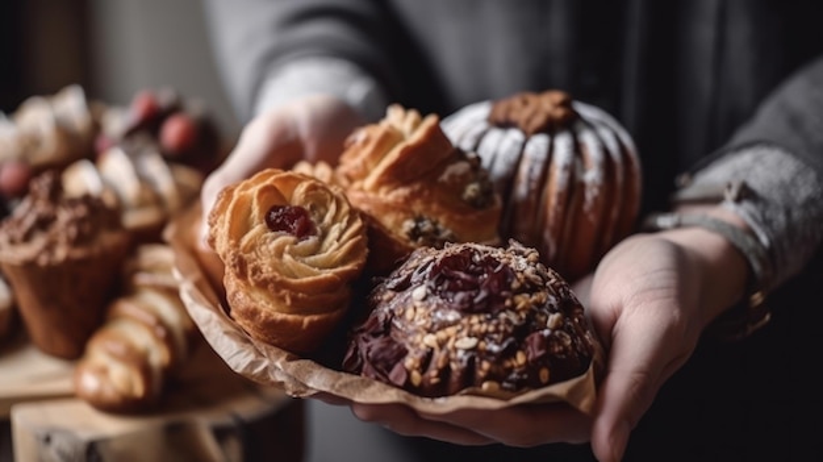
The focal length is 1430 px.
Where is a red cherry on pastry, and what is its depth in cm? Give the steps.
Position in the image: (291, 220)
Opposite edges: (266, 213), (313, 228)
Apparent size = sqrt((313 - 266)^2 + (228 - 213)^2) = 49 px
True size ≈ 2.4 cm
Depth = focal length * true size / apparent size = 1430 * 2.4 / 49 = 70.0 cm
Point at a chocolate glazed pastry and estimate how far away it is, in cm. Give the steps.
Position in the image: (472, 325)
Opposite edges: (354, 331), (588, 323)
Apparent size = sqrt((588 - 354)^2 + (331 - 323)^2) = 234 px
True size ≈ 10.6 cm
Depth = focal length * true size / apparent size = 1430 * 10.6 / 234 = 64.8 cm
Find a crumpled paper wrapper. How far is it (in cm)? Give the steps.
Position in the image: (330, 354)
Opposite edges: (180, 295), (587, 413)
Apparent size = sqrt((587 - 180)^2 + (413 - 295)^2) = 424 px
True size ≈ 19.7 cm
Depth = focal length * true size / apparent size = 1430 * 19.7 / 424 = 66.4 cm
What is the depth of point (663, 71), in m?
0.94
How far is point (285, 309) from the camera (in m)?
0.67
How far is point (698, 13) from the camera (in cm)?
92.3
